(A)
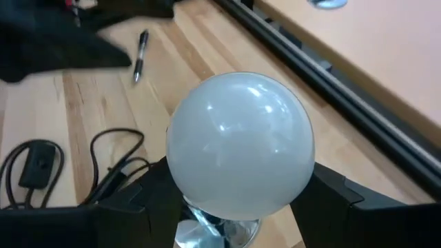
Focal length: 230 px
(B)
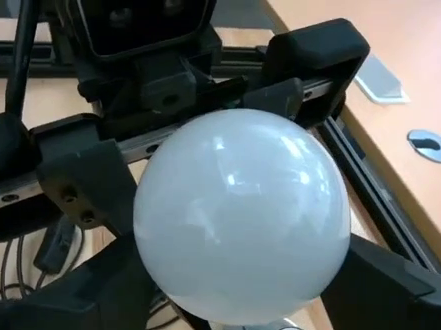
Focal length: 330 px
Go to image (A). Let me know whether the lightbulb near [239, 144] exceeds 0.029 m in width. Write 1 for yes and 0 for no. 1
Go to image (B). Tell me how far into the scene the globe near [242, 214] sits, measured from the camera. The globe near [242, 214] sits about 0.071 m away.
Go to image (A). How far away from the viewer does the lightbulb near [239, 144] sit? That's 0.070 m.
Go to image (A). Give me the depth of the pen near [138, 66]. Its depth is about 0.373 m.
